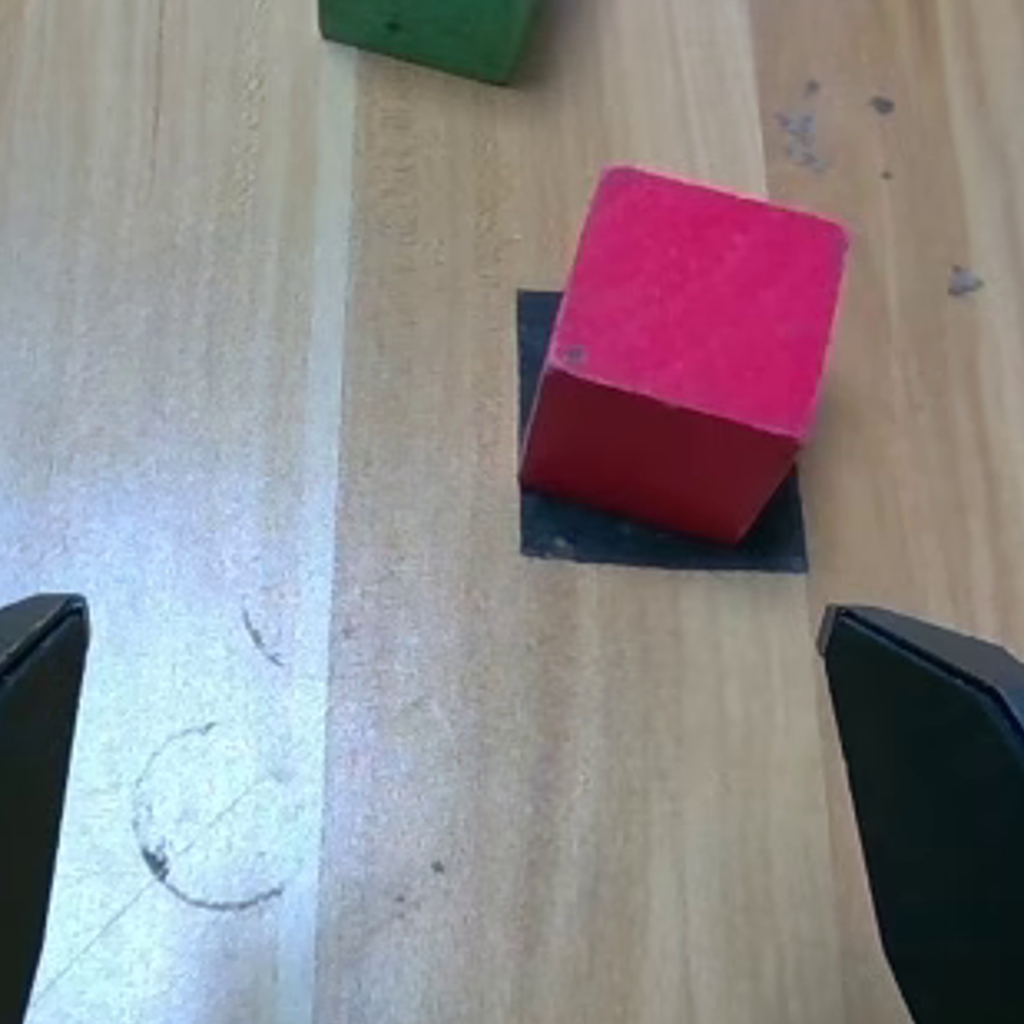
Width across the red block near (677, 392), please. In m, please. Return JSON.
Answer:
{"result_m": 0.040}
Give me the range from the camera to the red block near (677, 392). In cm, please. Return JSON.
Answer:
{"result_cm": 19.7}
